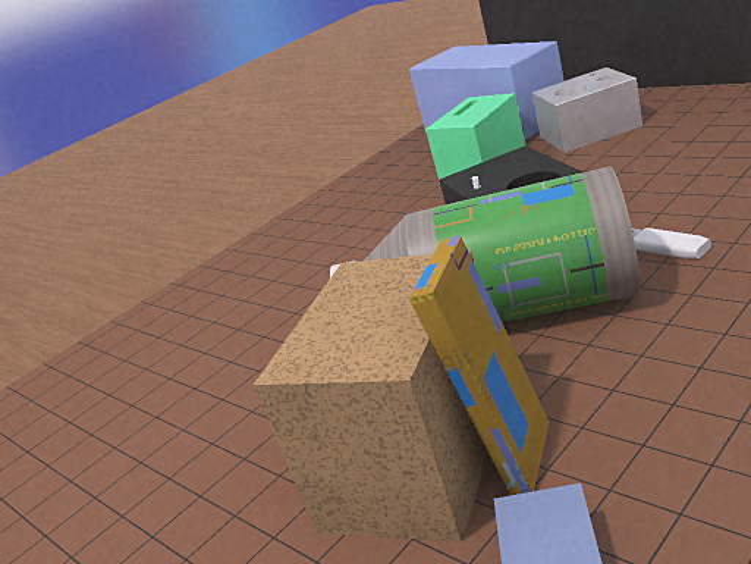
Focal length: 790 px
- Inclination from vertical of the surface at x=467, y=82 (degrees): 0
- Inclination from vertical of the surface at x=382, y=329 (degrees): 90
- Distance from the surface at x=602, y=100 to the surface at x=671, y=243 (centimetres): 20
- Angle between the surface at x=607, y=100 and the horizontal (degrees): 90
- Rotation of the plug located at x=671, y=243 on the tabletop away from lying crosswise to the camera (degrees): 49
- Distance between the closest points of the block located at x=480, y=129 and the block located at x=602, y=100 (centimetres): 2
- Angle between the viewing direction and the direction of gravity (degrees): 64
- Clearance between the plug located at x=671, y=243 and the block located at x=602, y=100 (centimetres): 16
